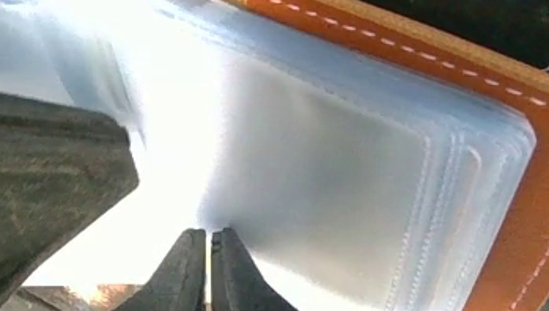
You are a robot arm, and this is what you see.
Q: Tell me the distance from the camera to the spot at pixel (535, 250).
A: 10.7 cm
Q: Which is closer to where the photo was taken from, the spot at pixel (65, 80) or the spot at pixel (427, 43)?
A: the spot at pixel (427, 43)
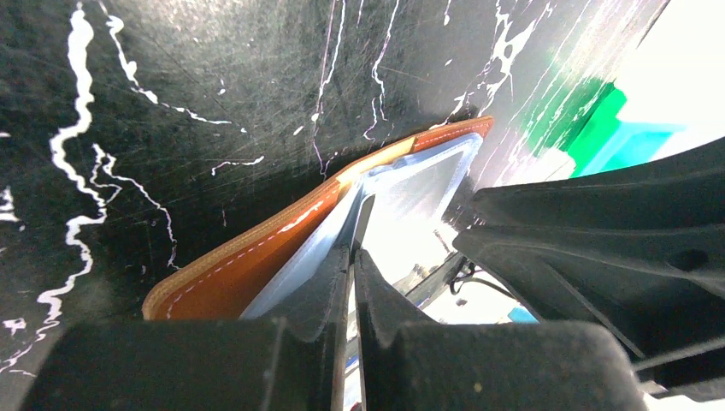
Q: Tell me the distance from the camera to the spot at pixel (183, 86).
A: 6.3 cm
Q: Which is closer to where the photo was taken from, the spot at pixel (168, 89) or the spot at pixel (649, 372)?
A: the spot at pixel (168, 89)
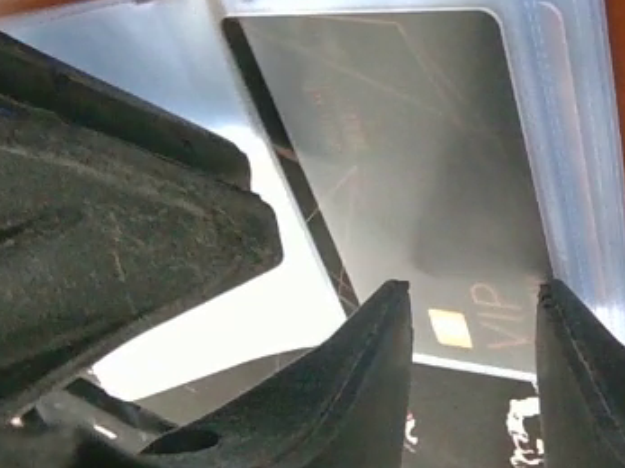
Q: Tell me the distance from the camera to the spot at pixel (22, 287).
A: 12.1 cm
Q: Which is closer to where the photo was taken from, the spot at pixel (458, 80) or the spot at pixel (135, 58)?
A: the spot at pixel (458, 80)
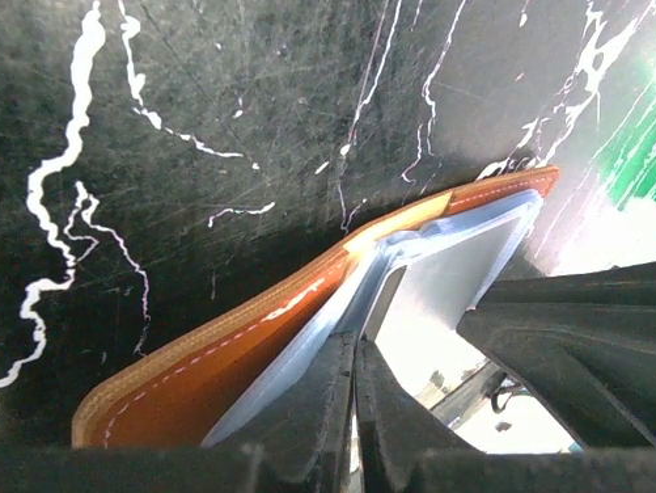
Q: Tell me the distance from the camera to the spot at pixel (627, 47).
A: 16.6 cm
Q: Which is closer to where the photo was taken from, the spot at pixel (537, 327) or the spot at pixel (166, 256)?
A: the spot at pixel (166, 256)
